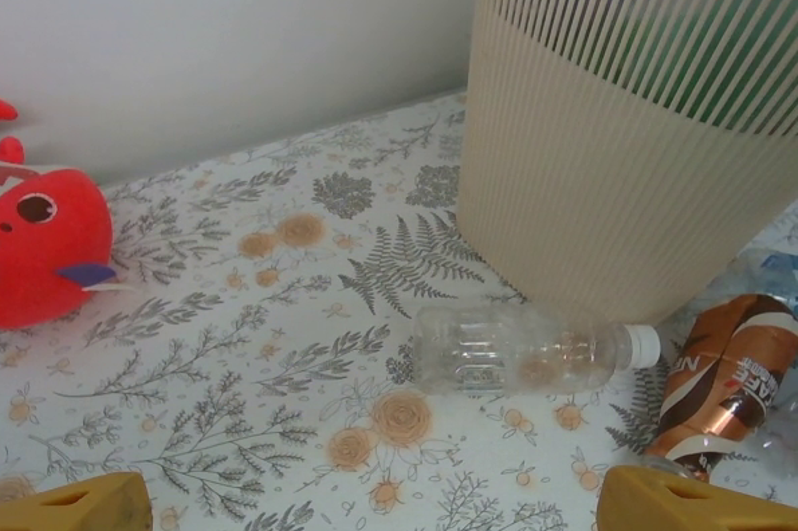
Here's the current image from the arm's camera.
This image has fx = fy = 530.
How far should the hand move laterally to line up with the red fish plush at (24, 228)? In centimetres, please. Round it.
left by 23 centimetres

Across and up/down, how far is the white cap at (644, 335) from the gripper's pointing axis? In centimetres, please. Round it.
right by 19 centimetres, down by 10 centimetres

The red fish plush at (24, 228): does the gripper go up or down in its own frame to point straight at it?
down

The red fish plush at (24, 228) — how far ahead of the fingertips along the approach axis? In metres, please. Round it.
about 0.27 metres

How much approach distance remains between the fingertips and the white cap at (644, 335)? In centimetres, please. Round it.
about 24 centimetres

